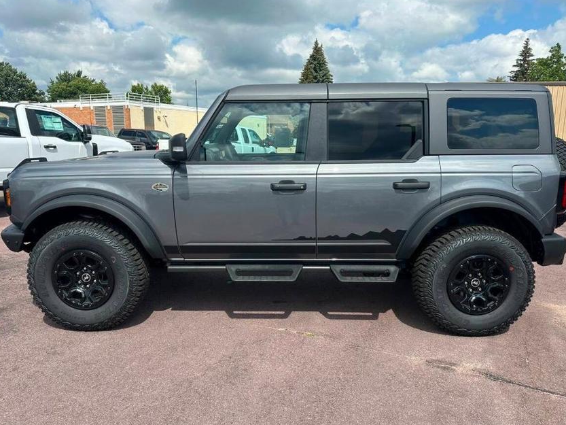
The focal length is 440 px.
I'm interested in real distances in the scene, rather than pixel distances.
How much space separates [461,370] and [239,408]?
1.55 metres

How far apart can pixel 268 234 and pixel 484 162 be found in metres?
1.76

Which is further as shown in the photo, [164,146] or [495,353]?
[164,146]

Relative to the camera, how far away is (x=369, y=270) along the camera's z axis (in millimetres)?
3492

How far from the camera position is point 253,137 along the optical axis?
3.69 metres

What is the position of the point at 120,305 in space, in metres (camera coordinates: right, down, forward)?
(-1.32, 0.76, 3.53)

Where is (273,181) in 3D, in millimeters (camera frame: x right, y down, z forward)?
(-74, -243, 3393)

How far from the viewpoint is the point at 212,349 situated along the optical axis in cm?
329

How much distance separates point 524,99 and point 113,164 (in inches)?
130

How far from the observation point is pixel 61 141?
8756 millimetres

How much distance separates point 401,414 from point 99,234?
2.57 metres

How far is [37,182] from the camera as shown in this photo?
3521 mm

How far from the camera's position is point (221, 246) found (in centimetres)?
353

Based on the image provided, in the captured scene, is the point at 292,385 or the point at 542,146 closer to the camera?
the point at 292,385

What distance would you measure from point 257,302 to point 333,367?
1.34m

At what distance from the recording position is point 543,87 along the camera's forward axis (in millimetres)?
3467

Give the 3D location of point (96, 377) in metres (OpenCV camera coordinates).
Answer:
(-1.25, 1.11, 2.91)

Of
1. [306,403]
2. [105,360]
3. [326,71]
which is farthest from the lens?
[326,71]

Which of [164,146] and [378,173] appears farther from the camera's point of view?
[164,146]

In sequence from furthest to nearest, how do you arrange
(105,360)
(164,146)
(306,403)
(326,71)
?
1. (326,71)
2. (164,146)
3. (105,360)
4. (306,403)

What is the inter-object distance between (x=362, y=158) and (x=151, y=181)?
168cm

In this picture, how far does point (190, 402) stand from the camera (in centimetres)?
264

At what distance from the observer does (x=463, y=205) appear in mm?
3310
